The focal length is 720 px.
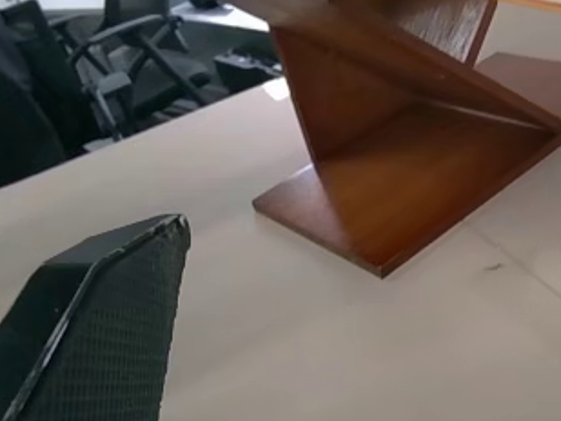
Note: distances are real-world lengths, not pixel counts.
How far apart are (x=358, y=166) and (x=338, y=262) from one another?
11.1 cm

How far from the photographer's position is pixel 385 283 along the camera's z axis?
1.457 feet

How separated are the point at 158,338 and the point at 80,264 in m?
0.02

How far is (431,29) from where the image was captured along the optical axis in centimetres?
48.7

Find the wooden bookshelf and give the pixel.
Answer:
(418, 144)

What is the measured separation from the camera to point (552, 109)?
1.775ft

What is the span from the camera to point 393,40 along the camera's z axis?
0.44 meters

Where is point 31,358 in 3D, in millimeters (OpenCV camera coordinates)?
(-22, 13, 68)

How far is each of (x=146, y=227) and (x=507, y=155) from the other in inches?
17.90

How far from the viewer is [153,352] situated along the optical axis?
0.09 meters

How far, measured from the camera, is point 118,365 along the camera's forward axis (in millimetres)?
80

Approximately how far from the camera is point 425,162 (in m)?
0.54

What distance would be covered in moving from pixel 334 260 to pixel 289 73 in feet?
0.54

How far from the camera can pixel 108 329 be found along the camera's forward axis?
0.08 m

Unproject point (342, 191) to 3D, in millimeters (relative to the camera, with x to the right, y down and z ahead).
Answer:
(48, -15, 541)
